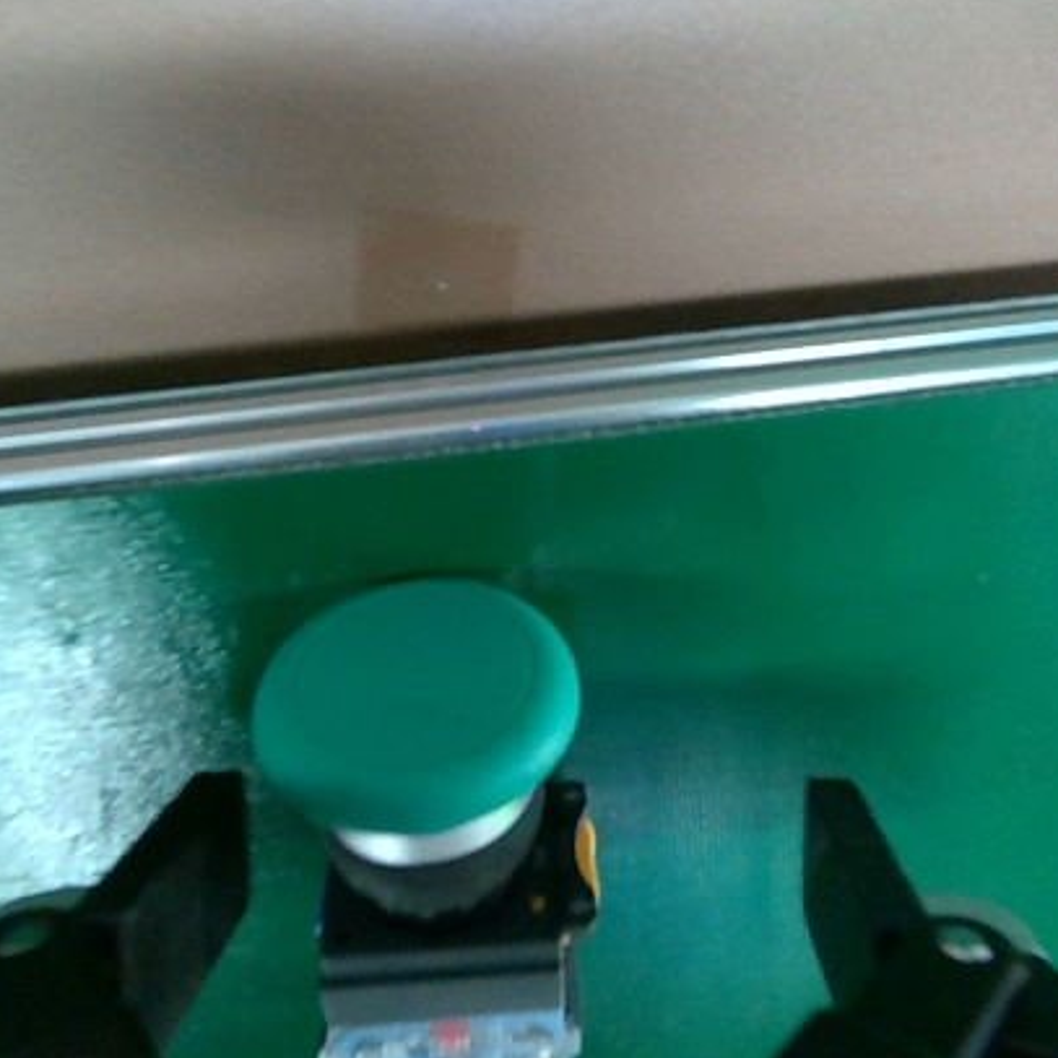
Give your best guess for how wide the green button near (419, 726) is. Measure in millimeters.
42 mm
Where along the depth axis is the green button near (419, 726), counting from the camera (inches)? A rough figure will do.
5 in
